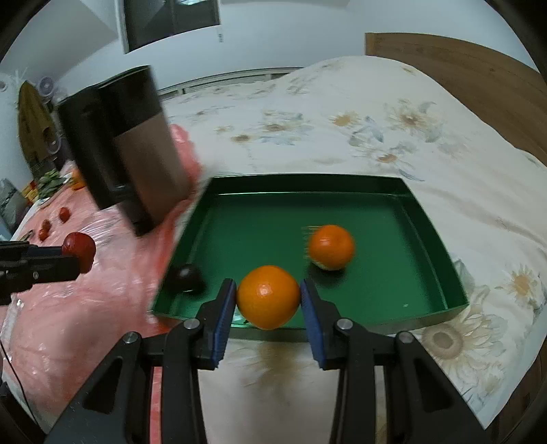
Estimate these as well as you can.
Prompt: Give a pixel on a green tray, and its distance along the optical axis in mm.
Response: (392, 238), 232mm

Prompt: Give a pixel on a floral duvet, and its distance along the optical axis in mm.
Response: (341, 130), 461mm

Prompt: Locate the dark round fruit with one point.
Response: (186, 278)

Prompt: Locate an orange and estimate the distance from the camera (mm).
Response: (268, 296), 105mm

